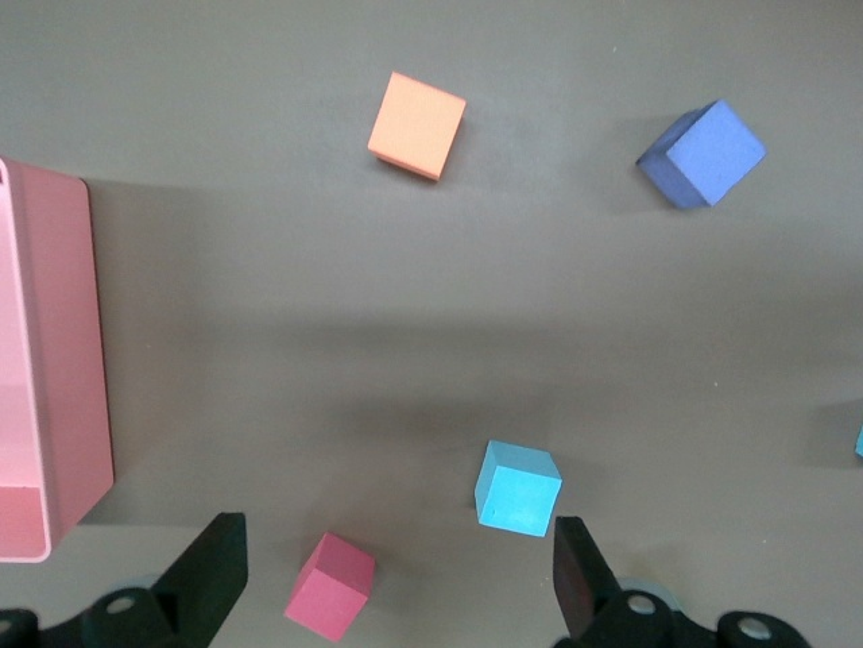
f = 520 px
The left-right offset of the top block at pixel (x=708, y=149) with respect to the end effector is twenty-two centimetres to the right.
Measured along the approach axis, the fingertips are short of the top block at pixel (x=708, y=149) by twenty-six centimetres.
The fingertips would draw level with the orange cube at pixel (x=414, y=128) after a forward move of twenty-five centimetres.
In the camera picture, the vertical way to aim at the top block at pixel (x=708, y=149) is up.
